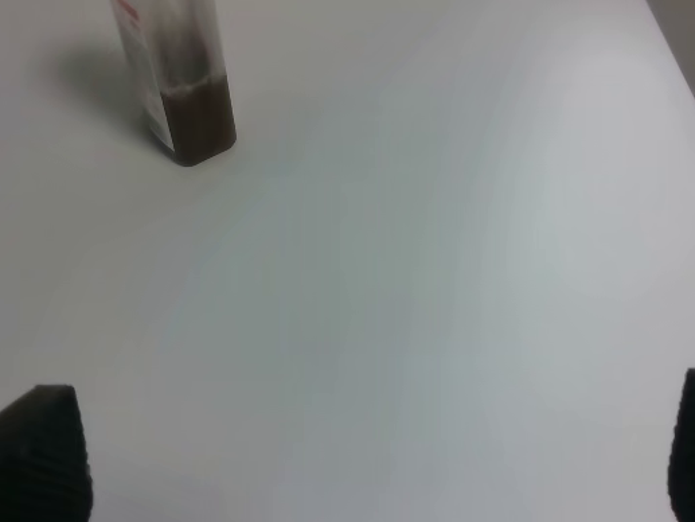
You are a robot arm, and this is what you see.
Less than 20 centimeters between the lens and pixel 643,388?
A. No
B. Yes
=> A. No
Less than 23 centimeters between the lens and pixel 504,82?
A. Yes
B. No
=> B. No
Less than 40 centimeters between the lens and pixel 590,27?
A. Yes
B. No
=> B. No
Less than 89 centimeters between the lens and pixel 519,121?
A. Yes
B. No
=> A. Yes
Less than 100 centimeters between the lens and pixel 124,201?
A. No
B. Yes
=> B. Yes
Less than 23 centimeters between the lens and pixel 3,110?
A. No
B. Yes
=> A. No
